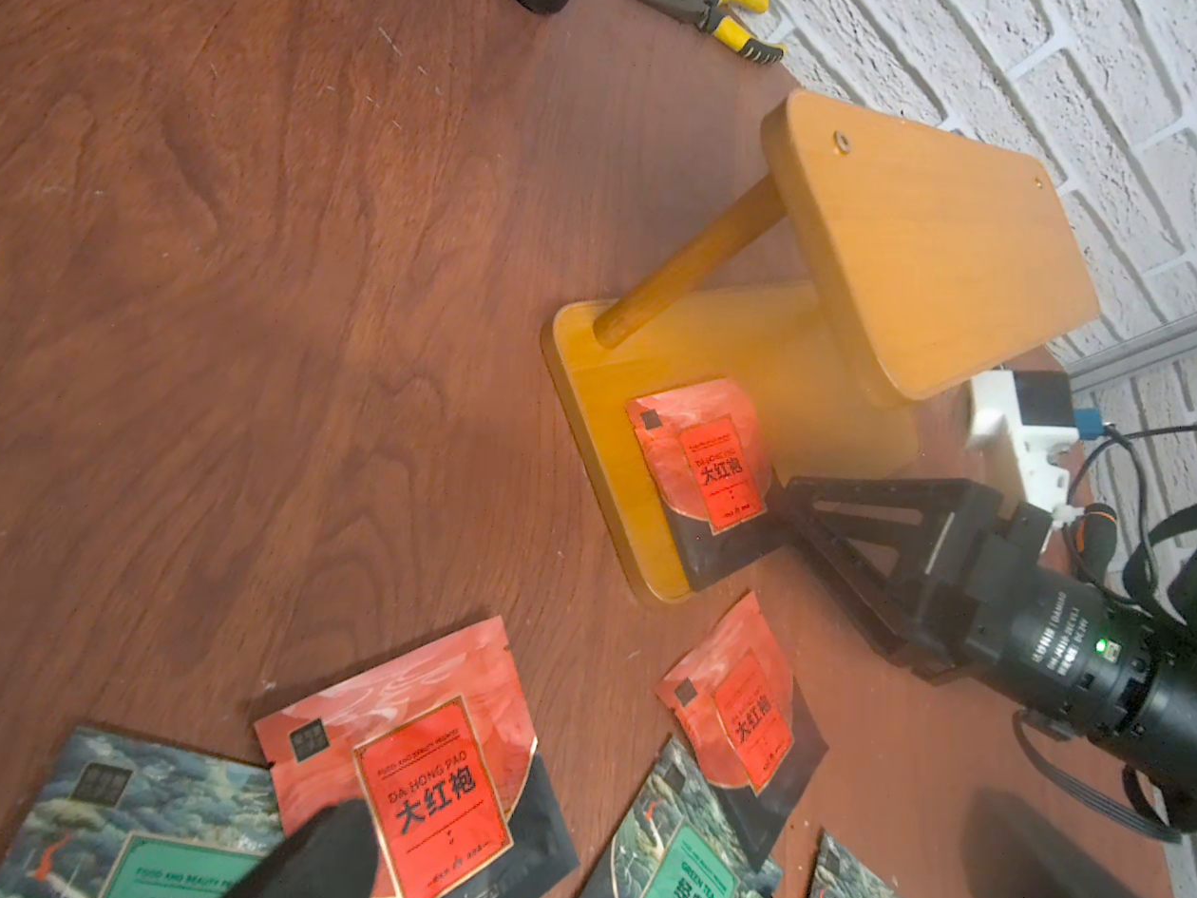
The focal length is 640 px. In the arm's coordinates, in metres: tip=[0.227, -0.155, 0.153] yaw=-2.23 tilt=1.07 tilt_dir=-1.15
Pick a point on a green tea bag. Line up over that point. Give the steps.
Green tea bag: at (103, 879)
Where the gripper would land: (365, 788)
Error right in the picture ~ -0.059 m
Error up in the picture ~ -0.018 m
Picture right, in the arm's axes = (cos(yaw), sin(yaw)) = (cos(-2.23), sin(-2.23)) = (-0.612, -0.790)
Picture up, in the arm's axes = (-sin(yaw), cos(yaw)) = (0.790, -0.612)
Move = error right * picture right + error up * picture up = -0.059 * (-0.612, -0.790) + (-0.018) * (0.790, -0.612) = (0.022, 0.058) m
Goal = tip + move = (0.227, -0.155) + (0.022, 0.058) = (0.249, -0.097) m
Distance to move = sqrt(0.022**2 + 0.058**2) = 0.062 m
Lined up already (within 0.02 m)? 0.062 >= 0.02, so no
